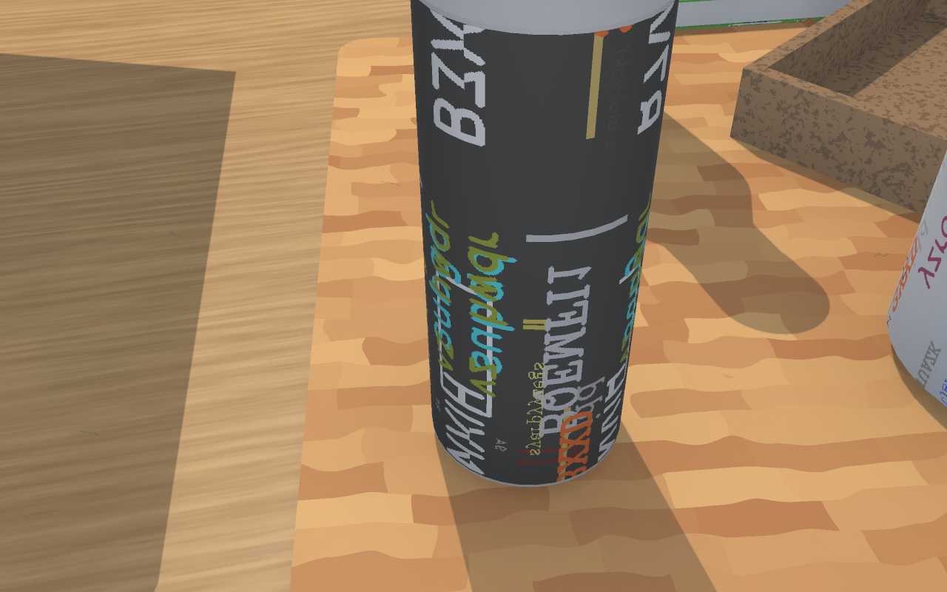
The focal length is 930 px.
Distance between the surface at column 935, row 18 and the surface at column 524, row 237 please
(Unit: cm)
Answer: Around 37.9 centimeters
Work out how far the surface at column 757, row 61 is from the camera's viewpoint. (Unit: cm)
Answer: Around 37.2 centimeters
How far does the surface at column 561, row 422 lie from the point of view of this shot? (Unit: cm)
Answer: Around 22.9 centimeters
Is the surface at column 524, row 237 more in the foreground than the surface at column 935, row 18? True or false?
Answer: True
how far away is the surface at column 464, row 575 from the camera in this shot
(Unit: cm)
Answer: Around 22.8 centimeters
